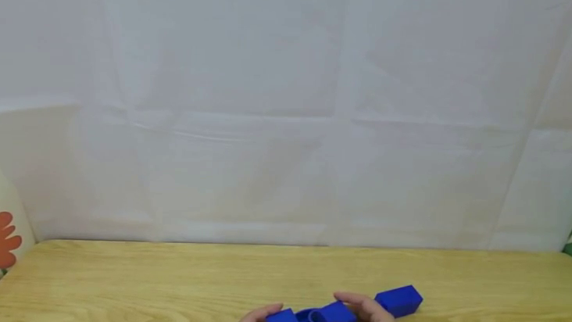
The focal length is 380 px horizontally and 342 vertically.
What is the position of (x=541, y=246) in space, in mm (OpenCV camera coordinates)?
(502, 183, 681)

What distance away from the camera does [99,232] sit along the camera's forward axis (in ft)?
2.34

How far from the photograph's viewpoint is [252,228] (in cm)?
68.5

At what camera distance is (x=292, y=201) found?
65.9 cm

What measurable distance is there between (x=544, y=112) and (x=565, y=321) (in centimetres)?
37.0

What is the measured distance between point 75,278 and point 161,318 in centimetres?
17.9

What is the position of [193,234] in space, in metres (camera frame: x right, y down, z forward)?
(-0.165, 0.147, 0.695)

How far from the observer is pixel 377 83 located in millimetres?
568

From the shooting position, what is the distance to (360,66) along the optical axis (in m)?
0.56

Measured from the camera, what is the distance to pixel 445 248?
694 millimetres

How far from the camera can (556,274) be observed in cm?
61.8

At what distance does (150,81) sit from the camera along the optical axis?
22.96 inches

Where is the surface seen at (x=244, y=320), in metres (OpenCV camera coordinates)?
(-0.050, 0.209, 0.440)

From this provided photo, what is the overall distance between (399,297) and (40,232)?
63.0 centimetres

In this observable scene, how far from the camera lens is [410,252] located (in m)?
0.69
